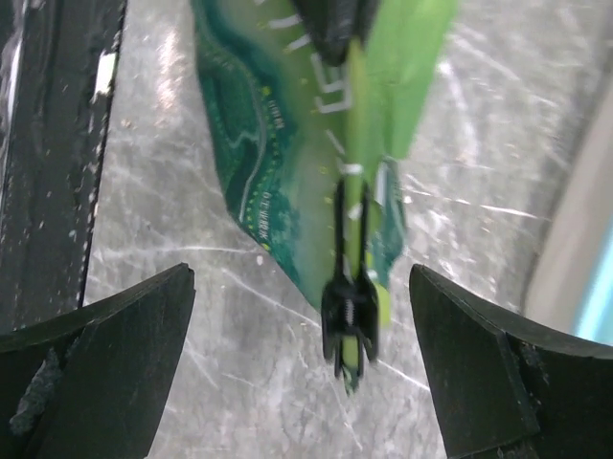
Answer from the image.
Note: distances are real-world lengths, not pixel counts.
spatial distance the spot at x=292, y=243 to the spot at x=19, y=127: 24 cm
spatial distance the spot at x=251, y=337 to the spot at x=178, y=99: 21 cm
spatial distance the spot at x=85, y=27 to the spot at x=201, y=237: 18 cm
depth order the spot at x=85, y=27 vs the spot at x=292, y=243 - farther: the spot at x=85, y=27
the spot at x=178, y=99 camera depth: 30 cm
the spot at x=19, y=127 camera depth: 27 cm
